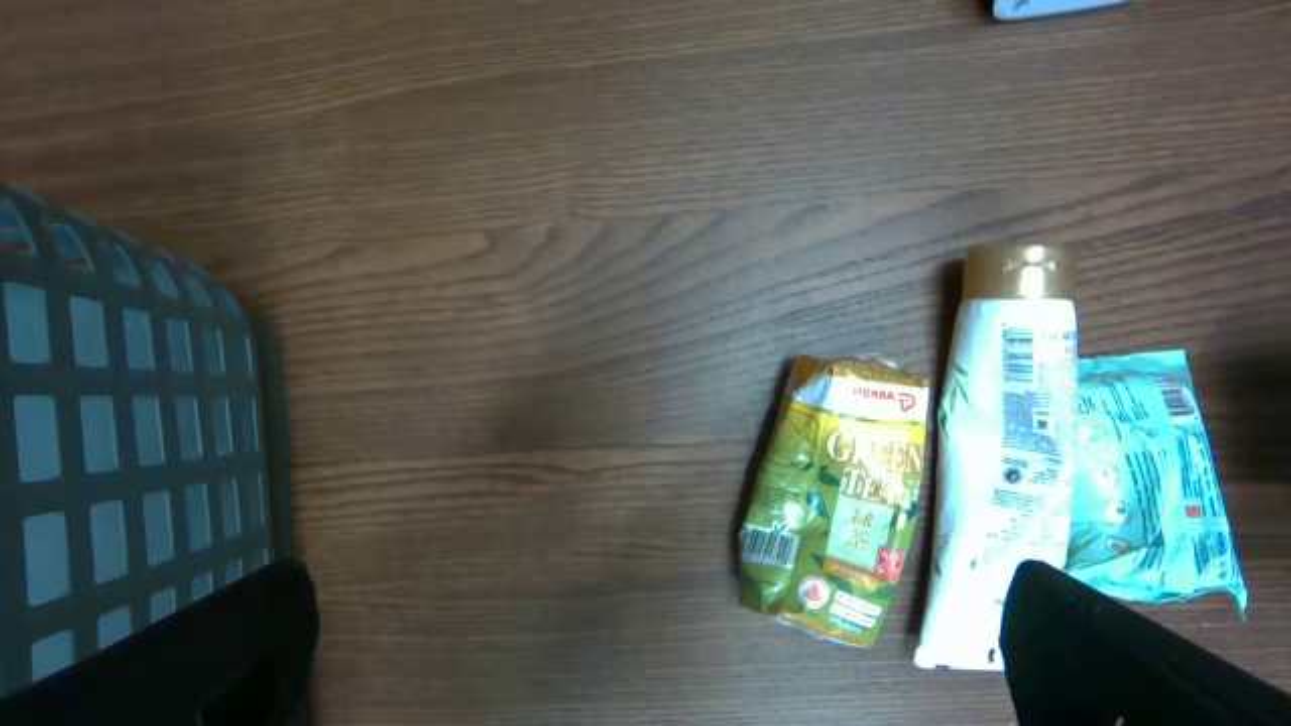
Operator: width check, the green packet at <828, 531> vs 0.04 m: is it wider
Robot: Yes.
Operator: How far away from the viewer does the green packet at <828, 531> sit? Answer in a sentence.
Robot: In camera coordinates, the green packet at <828, 531> has a depth of 0.311 m.
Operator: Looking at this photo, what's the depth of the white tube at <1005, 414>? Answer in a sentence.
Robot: From where the picture was taken, the white tube at <1005, 414> is about 0.309 m away.
